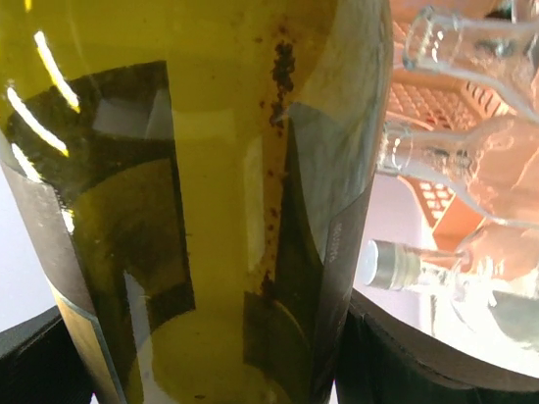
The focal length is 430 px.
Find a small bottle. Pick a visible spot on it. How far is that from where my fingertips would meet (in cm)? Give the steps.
Where the fingertips would meet: pixel (217, 294), depth ≈ 14.9 cm
Small bottle: pixel (538, 176), depth ≈ 22.5 cm
Forward = object depth - fingertip depth = 22.5 - 14.9 = 7.6 cm
Right of the fingertips ≈ 16.9 cm
Down from the fingertips ≈ -5.3 cm
Distance = sqrt(forward^2 + right^2 + down^2) = sqrt(7.6^2 + 16.9^2 + (-5.3)^2) = 19.3 cm
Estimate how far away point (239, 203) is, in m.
0.064
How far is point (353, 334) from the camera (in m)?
0.111
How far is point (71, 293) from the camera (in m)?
0.077
